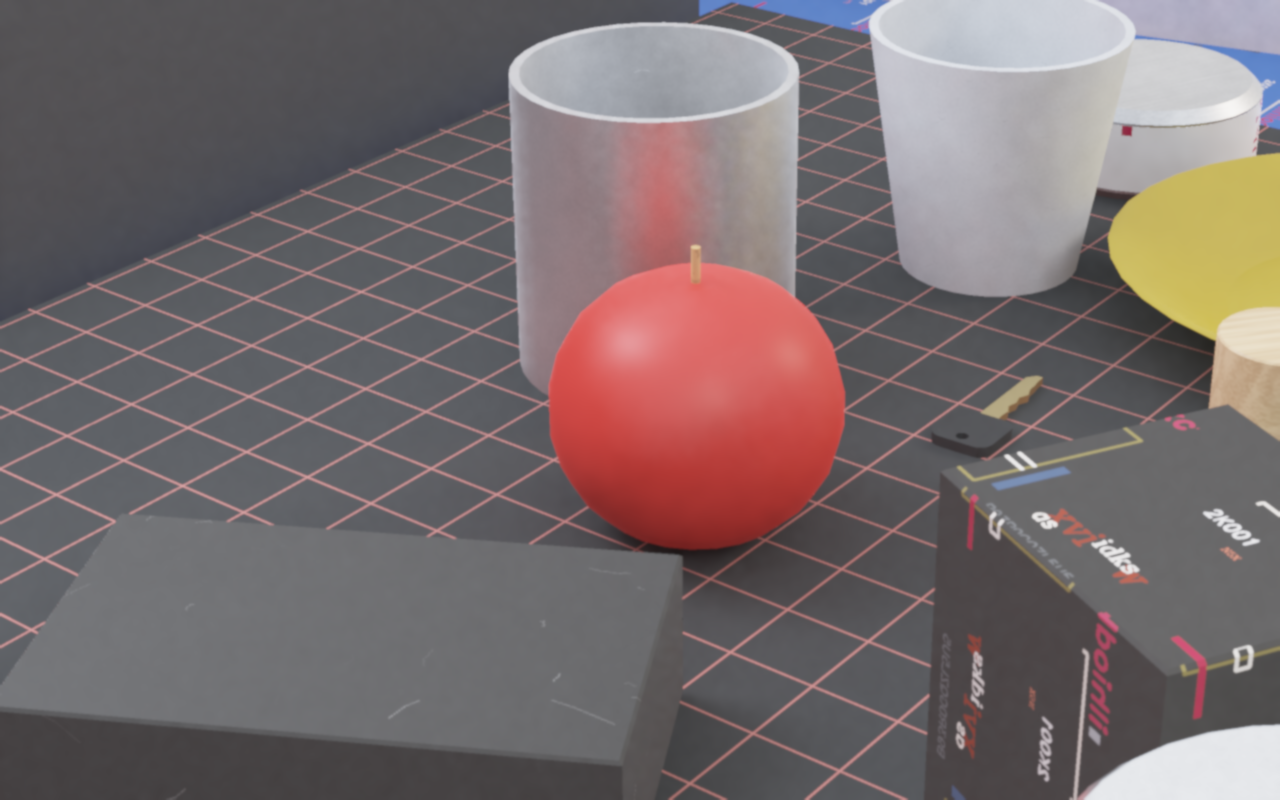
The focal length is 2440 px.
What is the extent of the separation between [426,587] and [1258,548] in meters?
0.217

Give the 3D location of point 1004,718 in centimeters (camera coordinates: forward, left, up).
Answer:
(46.4, -6.9, -6.1)

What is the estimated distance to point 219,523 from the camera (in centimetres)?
61.1

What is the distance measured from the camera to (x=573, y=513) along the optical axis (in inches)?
27.34

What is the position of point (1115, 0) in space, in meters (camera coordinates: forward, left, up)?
(3.183, -0.620, 0.521)

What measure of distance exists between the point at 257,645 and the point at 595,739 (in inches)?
3.44

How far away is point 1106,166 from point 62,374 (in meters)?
0.376

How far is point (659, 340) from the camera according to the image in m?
0.637

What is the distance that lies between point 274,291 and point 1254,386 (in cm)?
33.4

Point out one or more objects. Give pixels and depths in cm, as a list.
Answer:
- cup [996, 134]: 78.2 cm

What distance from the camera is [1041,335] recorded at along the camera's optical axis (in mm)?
792

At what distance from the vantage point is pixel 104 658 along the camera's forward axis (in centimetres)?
55.8

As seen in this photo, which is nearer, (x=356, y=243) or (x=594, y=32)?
(x=594, y=32)

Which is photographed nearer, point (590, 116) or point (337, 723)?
point (337, 723)

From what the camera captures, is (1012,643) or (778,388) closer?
(1012,643)

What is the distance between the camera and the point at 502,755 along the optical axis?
0.524 m

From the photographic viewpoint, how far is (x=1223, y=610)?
16.63 inches

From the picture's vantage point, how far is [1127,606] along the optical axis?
1.391 feet
